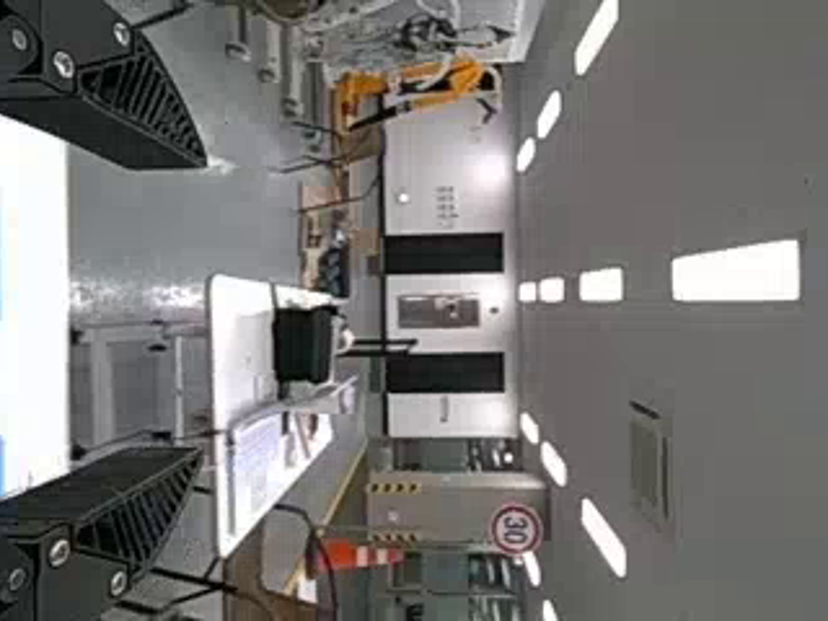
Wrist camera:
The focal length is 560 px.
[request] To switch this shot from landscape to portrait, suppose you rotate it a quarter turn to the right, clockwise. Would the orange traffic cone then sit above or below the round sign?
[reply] above
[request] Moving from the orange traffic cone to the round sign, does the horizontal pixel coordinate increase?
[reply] yes
